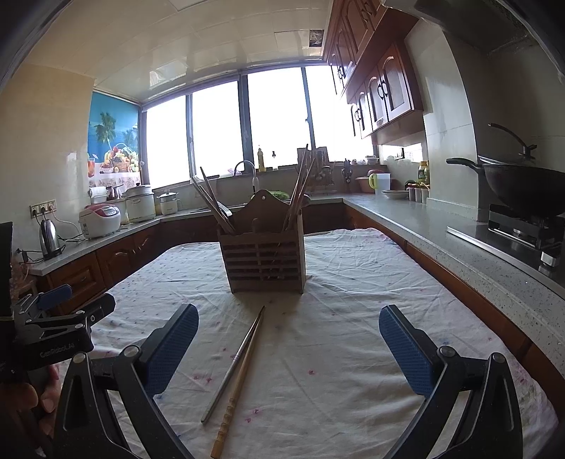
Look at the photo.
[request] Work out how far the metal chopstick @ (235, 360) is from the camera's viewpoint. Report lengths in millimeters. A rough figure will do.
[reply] 231 millimeters
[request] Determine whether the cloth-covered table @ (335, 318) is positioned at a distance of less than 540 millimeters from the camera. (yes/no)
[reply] yes
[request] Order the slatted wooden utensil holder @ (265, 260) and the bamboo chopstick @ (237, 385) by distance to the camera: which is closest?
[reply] the bamboo chopstick
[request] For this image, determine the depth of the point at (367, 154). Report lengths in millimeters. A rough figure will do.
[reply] 1974 millimeters
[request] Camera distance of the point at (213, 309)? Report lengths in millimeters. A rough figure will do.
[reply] 354 millimeters
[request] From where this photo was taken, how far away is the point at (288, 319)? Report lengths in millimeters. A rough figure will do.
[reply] 315 millimeters
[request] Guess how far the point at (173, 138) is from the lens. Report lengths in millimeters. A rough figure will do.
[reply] 2072 millimeters
